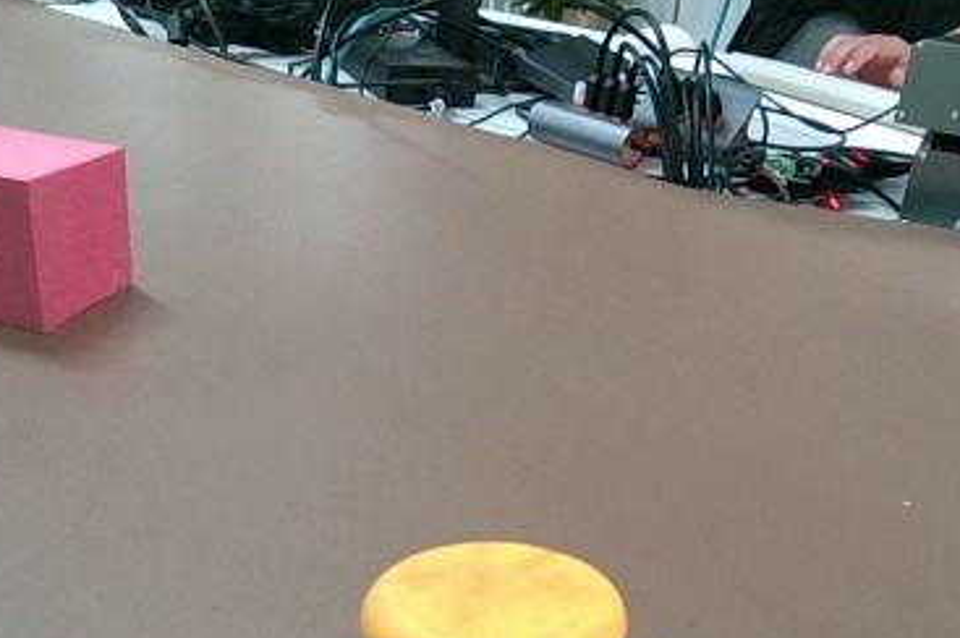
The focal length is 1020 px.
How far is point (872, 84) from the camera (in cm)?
117.2
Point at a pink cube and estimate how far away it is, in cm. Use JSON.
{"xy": [9, 213], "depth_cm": 36.0}
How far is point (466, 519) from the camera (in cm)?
30.0
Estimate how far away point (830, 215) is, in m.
0.640
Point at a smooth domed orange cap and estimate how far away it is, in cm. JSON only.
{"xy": [503, 623], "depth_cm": 14.6}
